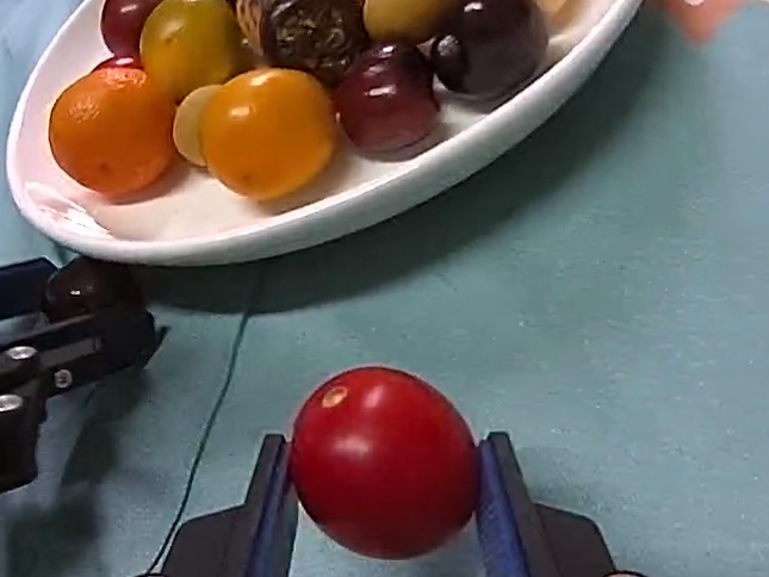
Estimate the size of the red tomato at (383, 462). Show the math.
True size ≈ 3.1 cm
Endpoints: (383, 367), (383, 559)
Apparent size = 559 - 367 = 192 px
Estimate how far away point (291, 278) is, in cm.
20.7
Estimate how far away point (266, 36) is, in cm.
21.8
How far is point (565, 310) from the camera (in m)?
0.170
